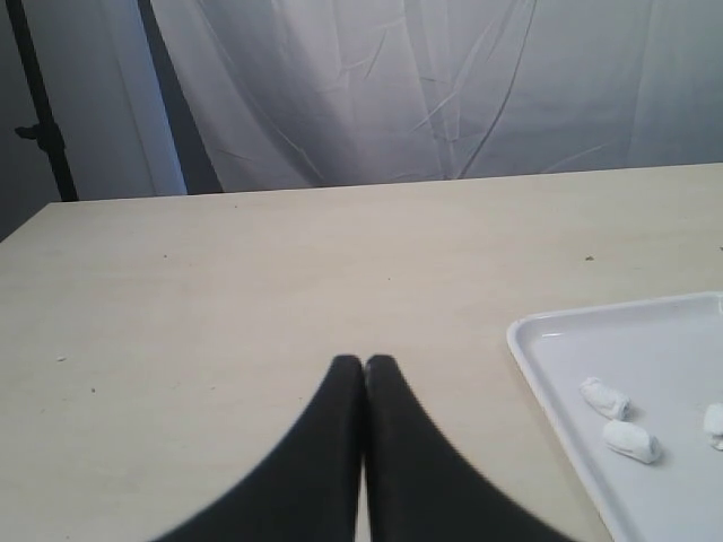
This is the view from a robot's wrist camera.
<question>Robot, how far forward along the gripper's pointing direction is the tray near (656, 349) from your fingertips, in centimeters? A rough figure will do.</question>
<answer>24 cm</answer>
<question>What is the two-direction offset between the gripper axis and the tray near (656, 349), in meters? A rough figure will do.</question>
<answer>0.20 m to the right / 0.13 m down</answer>
